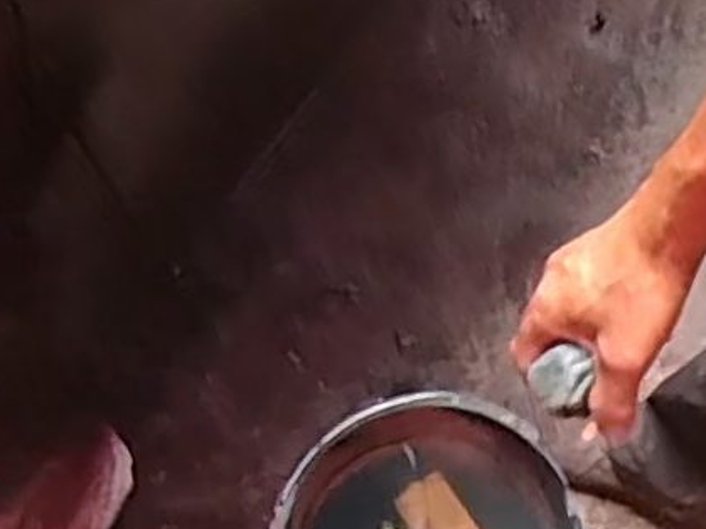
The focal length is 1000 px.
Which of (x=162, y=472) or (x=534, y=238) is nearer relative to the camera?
(x=162, y=472)

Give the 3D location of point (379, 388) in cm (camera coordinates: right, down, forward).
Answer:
(3.0, 13.8, 111.7)

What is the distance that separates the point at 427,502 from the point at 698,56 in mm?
734

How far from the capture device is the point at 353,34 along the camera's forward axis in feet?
3.725

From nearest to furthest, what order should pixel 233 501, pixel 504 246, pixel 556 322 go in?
1. pixel 556 322
2. pixel 233 501
3. pixel 504 246

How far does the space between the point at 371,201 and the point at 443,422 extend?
1.210 ft

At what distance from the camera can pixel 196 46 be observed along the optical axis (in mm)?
1031

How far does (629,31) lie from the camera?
4.386ft

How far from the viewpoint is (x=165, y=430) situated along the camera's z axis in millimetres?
1074

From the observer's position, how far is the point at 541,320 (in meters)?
0.568

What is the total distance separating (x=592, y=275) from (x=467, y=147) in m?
0.728

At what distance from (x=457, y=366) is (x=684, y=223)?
2.207 ft

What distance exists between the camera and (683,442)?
0.899 meters

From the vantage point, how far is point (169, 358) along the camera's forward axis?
1.103 meters

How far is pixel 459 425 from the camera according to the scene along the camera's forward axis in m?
0.914

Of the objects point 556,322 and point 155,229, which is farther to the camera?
point 155,229

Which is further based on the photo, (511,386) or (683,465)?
(511,386)

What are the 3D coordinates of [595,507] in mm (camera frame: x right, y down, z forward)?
(259, 260, 1069)

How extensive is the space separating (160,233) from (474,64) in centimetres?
47.5

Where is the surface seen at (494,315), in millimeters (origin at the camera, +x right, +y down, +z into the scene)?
(165, 60, 1163)

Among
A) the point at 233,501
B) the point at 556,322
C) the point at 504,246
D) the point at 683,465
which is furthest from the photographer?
the point at 504,246

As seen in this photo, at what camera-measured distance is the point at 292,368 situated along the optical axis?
3.667 feet

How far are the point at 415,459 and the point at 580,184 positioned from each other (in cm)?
46.0
